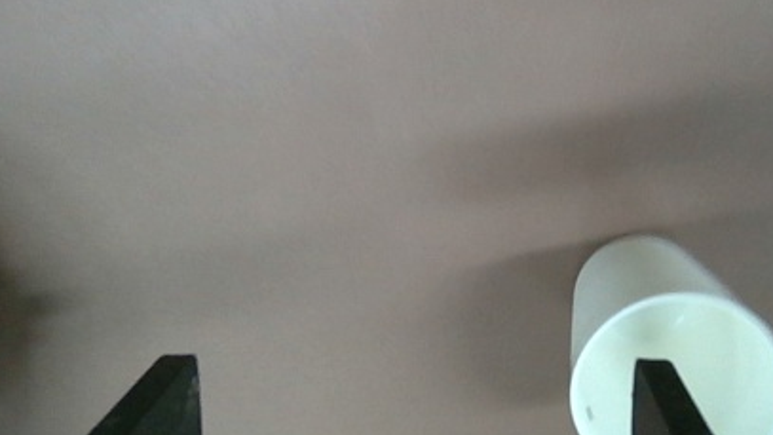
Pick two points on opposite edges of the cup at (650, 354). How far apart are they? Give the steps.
Actual size ≈ 7.0 cm
Edge pixels: (571, 374), (767, 325)
Size in the image = √((767 − 571)² + (374 − 325)²) = 202 px
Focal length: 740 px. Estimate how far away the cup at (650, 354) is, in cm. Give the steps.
Distance = focal length × actual size / size in the image = 740 × 7.0 / 202 = 25.6 cm
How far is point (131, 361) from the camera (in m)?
0.358
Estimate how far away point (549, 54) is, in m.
0.316
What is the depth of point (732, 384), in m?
0.267
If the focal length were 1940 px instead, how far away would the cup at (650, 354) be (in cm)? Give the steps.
Distance = focal length × actual size / size in the image = 1940 × 7.0 / 202 = 67.2 cm
